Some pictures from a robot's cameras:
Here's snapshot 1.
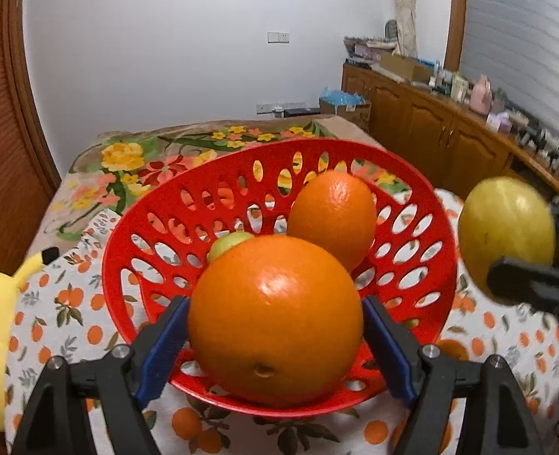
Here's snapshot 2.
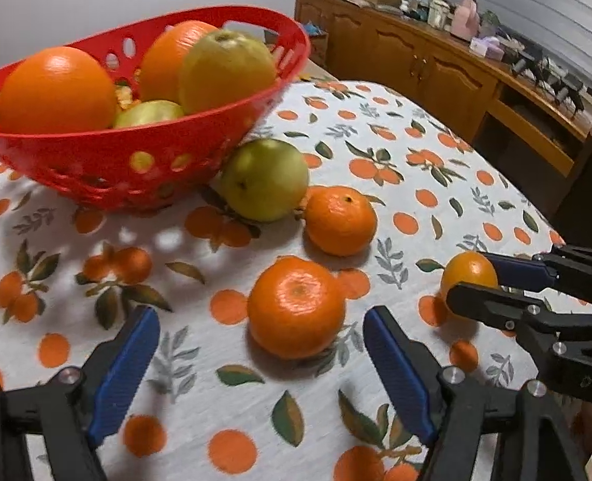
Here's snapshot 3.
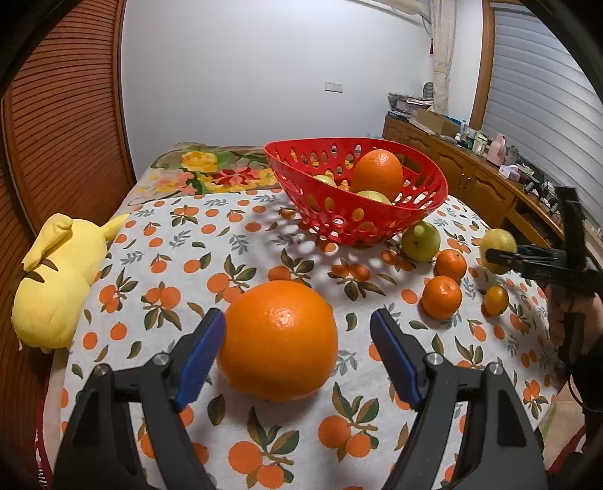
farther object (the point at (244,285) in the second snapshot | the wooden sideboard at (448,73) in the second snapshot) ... wooden sideboard at (448,73) in the second snapshot
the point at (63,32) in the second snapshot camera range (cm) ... 119.0
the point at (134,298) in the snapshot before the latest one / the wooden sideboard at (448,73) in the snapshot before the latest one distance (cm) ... 142.1
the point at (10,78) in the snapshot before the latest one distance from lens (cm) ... 11.0
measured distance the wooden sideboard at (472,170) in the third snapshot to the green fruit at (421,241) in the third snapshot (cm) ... 141.8
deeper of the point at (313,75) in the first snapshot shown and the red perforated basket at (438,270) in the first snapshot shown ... point at (313,75) in the first snapshot shown
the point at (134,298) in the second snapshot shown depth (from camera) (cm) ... 15.4
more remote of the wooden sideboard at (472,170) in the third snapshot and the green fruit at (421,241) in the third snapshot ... wooden sideboard
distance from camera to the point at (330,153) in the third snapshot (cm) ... 36.3
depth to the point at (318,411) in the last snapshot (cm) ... 14.1
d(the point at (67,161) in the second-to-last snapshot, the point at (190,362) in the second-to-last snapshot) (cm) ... 10.6
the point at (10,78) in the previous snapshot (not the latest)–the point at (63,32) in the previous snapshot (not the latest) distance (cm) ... 195.5
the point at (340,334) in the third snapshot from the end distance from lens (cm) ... 8.2
